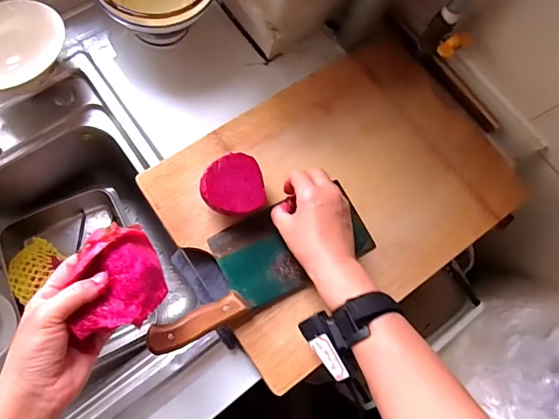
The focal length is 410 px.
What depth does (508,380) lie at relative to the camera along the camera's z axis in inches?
24.11

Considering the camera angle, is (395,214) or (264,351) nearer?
(264,351)

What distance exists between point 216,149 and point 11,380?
34.1cm

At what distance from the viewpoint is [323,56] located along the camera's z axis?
2.088 ft

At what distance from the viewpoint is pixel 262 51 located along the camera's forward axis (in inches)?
24.21

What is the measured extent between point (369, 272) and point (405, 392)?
0.198 m

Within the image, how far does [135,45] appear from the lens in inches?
23.16

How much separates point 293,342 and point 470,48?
48.0 cm

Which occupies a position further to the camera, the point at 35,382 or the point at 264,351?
the point at 264,351

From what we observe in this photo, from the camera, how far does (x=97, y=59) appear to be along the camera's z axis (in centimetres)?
56.8

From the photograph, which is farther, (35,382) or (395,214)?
(395,214)

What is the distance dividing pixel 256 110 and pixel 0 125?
36.2cm

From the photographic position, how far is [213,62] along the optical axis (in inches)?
26.09

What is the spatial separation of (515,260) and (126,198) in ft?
2.246

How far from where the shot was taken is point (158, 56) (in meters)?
0.605

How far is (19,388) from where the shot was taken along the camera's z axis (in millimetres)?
301

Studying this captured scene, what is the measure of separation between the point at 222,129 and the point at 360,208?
0.215 metres

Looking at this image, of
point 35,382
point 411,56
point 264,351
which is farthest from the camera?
point 411,56

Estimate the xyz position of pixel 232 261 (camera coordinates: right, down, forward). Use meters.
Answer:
(-0.058, 0.062, 0.494)

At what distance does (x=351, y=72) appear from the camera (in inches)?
23.70

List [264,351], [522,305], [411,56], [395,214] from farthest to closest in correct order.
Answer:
[522,305]
[411,56]
[395,214]
[264,351]

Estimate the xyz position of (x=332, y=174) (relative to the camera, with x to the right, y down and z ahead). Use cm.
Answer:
(7.0, -5.0, 56.6)

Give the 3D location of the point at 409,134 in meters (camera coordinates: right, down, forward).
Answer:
(0.177, -0.106, 0.590)
